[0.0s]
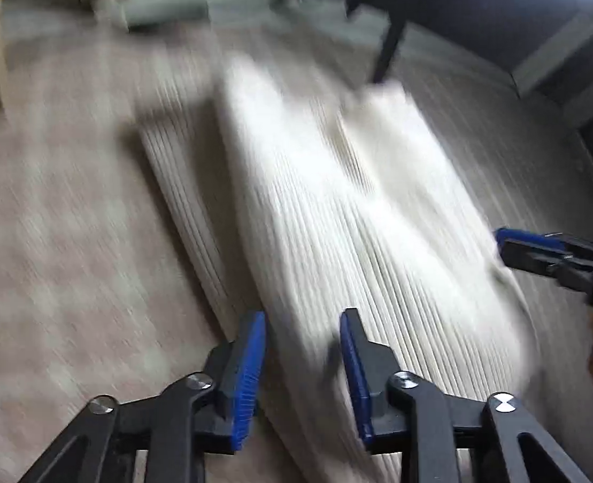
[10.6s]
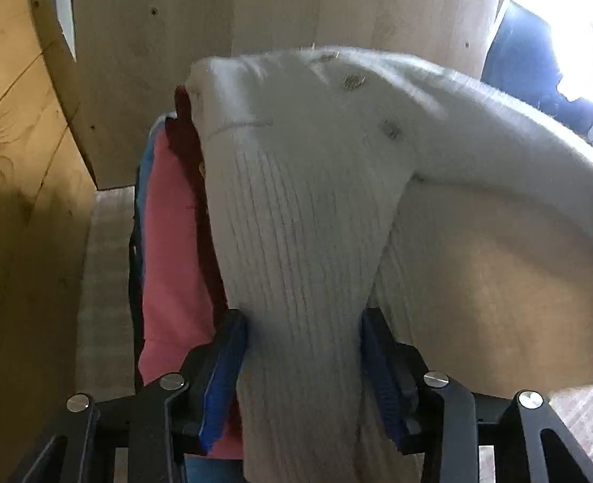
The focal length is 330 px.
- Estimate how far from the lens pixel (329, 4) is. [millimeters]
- About 283 millimeters
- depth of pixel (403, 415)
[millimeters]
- About 68 millimeters
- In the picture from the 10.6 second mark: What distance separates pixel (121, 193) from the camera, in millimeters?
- About 368 millimeters
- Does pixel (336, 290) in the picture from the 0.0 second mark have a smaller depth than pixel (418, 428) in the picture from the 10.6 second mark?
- No
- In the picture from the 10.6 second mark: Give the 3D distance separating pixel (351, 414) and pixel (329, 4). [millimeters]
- About 360 millimeters
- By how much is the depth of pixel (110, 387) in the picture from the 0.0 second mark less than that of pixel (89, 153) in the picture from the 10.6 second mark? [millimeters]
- 174 millimeters
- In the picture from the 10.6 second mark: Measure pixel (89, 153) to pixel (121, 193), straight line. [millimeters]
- About 67 millimeters
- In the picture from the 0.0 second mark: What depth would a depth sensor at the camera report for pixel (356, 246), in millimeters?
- About 151 millimeters
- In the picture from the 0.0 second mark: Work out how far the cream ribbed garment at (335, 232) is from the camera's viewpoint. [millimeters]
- About 151 millimeters
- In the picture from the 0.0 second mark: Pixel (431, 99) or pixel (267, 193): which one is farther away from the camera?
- Pixel (431, 99)
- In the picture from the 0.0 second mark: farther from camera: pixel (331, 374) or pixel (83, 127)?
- Pixel (83, 127)
